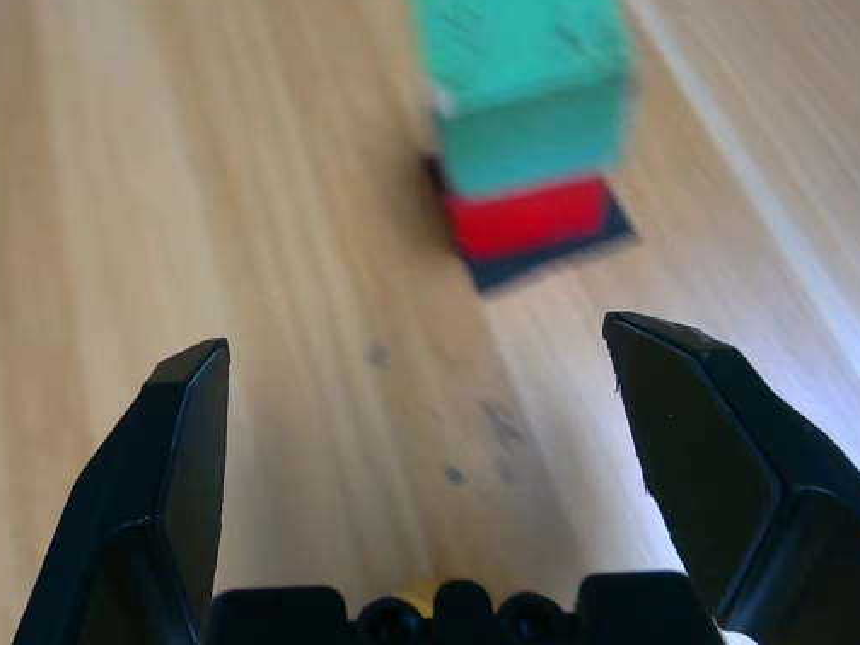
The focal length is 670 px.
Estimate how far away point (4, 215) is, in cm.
26.7
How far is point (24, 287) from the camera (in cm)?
25.3
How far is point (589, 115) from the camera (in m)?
0.14
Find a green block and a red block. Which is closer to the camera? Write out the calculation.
Green block: at (519, 16), depth ≈ 13.9 cm
Red block: at (569, 209), depth ≈ 18.4 cm
Comparison: 13.9 < 18.4
Closer to the camera: green block
